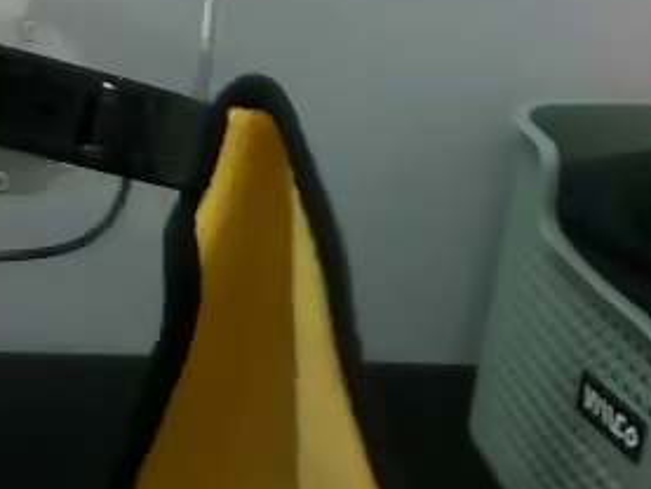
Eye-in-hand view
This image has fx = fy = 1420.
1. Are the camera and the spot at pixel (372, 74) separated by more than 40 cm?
yes
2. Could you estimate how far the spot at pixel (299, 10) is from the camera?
76 cm
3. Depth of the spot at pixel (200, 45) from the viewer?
76 cm
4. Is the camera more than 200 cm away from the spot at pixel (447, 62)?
no
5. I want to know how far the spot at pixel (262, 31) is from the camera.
76 cm
